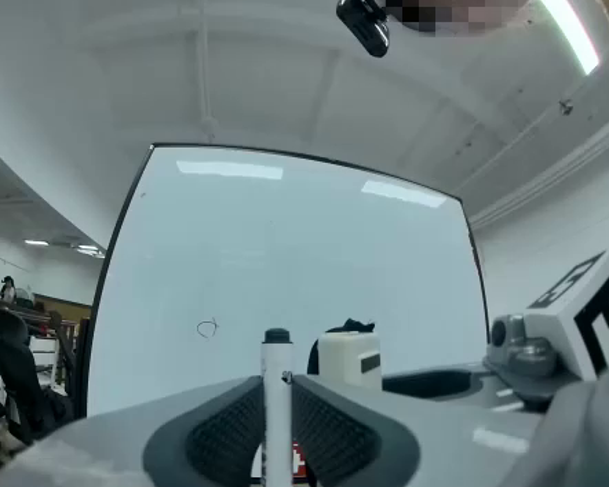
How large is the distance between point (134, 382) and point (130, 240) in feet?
1.189

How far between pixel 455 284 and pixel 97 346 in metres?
1.064

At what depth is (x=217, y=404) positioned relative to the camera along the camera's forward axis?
6.1 centimetres

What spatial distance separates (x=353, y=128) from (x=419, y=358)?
1.435 meters

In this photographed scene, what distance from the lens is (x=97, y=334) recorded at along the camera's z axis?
318 mm

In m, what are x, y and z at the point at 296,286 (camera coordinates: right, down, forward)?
(-0.017, 0.104, 0.501)

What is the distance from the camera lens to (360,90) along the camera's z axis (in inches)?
48.85

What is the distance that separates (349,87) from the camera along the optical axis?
1226 mm

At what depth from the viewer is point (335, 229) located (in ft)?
1.946

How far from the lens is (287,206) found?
586 millimetres

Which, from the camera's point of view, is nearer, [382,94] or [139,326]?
[139,326]

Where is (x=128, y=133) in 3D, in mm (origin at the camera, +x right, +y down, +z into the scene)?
(-1541, -1076, 1396)

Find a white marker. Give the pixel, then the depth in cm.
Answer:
(277, 438), 8.5 cm

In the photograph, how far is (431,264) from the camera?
2.107 ft

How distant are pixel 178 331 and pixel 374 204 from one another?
0.663 m

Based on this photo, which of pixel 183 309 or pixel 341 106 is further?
pixel 341 106

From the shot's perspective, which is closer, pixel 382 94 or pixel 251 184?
pixel 251 184

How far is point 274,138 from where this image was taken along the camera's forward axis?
1424mm
